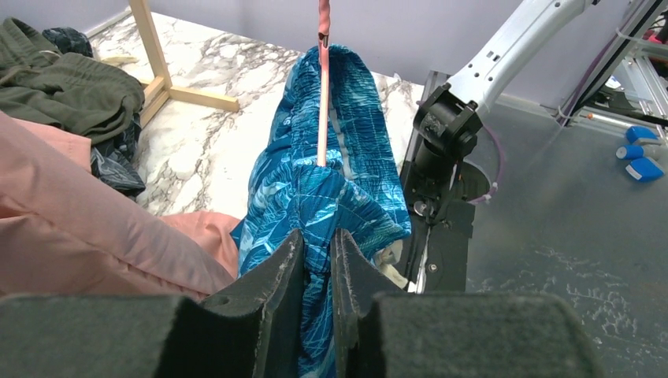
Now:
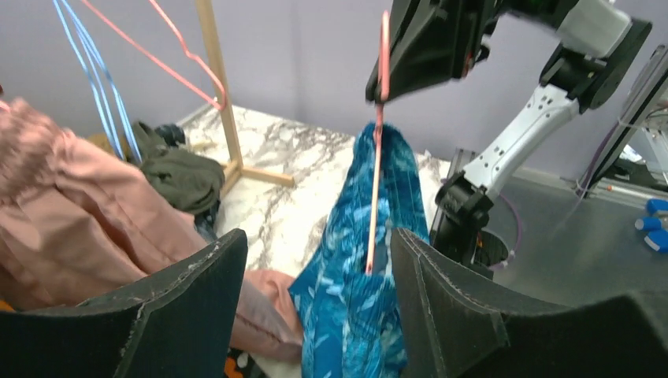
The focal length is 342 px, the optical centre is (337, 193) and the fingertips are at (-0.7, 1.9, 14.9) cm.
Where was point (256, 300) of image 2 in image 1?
[177, 249]
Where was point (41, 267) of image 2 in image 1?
out of view
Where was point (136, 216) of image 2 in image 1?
out of view
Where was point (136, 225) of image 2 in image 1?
out of view
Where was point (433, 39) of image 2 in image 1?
out of view
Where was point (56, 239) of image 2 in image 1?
out of view
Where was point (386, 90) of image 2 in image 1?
out of view
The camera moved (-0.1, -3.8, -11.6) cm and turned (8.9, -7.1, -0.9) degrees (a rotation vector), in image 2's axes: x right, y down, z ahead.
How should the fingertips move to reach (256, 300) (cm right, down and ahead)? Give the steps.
In image 1: (177, 249)
Lens distortion: small
Corrected for the turn = (177, 249) rotated by (-8.9, 7.1, 0.9) degrees = (220, 299)
Shift in x = 220 - 256 = -36 px
Pixels from centre = 220 - 337 = -117 px
Depth = (focal length * move right - pixels from centre * move ahead) / shift = (342 * (-0.1) - (-117) * (-11.6)) / (-36) = (-34.2 - 1357.2) / (-36) = -1391.4 / (-36) = 38.7 cm
Right of the camera = (x - centre x) * depth / focal length = (256 - 337) * 38.7 / 342 = -9.2 cm
Down from the camera = (y - centre y) * depth / focal length = (300 - 193) * 38.7 / 342 = 12.1 cm
Offset = (right, down, depth) - fingertips = (-9.2, 12.1, 38.7) - (-0.7, 1.9, 14.9) = (-8.5, 10.2, 23.8) cm
Would closing now pinch that exact spot? no
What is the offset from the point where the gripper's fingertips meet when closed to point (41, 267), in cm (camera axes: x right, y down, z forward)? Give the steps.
In image 1: out of view, so can't triangulate
Depth ~ 26.5 cm
Right of the camera ~ -23.3 cm
Down from the camera ~ 5.9 cm
Offset = (right, down, depth) - fingertips = (-23.3, 5.9, 26.5) - (-0.7, 1.9, 14.9) = (-22.6, 4.0, 11.6) cm
Would closing now pinch that exact spot? no
